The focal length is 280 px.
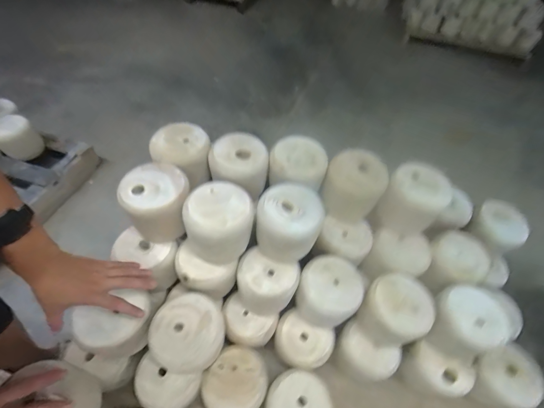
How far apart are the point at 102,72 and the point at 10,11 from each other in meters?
0.586

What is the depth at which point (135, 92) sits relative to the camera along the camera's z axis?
162.8 cm

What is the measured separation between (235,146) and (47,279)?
1.365ft

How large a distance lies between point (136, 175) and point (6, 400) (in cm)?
38.9

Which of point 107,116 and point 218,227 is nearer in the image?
point 218,227

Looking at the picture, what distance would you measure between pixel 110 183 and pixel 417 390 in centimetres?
126.2

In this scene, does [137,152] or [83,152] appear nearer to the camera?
[83,152]

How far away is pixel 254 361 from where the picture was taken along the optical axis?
60.8 centimetres

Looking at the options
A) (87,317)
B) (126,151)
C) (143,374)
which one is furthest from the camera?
(126,151)

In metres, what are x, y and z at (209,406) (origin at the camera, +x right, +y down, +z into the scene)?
(-0.126, 0.405, 0.559)

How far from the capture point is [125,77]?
1700 mm

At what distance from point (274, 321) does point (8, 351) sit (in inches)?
23.82

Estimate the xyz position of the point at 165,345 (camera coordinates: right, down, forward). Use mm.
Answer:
(-191, 252, 498)

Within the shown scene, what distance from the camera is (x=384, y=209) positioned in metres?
0.646

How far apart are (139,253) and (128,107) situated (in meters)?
1.279

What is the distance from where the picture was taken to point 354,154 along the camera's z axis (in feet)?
2.097

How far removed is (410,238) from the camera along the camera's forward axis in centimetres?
65.3

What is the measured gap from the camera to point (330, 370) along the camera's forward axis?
0.694 meters

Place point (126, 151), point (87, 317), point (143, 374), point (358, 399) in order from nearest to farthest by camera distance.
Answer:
point (87, 317) < point (143, 374) < point (358, 399) < point (126, 151)

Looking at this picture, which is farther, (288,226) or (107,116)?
(107,116)

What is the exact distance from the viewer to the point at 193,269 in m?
0.578

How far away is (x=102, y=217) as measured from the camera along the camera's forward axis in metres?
1.150

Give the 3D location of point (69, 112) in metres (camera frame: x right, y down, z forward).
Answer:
(-1.085, -0.491, 1.495)
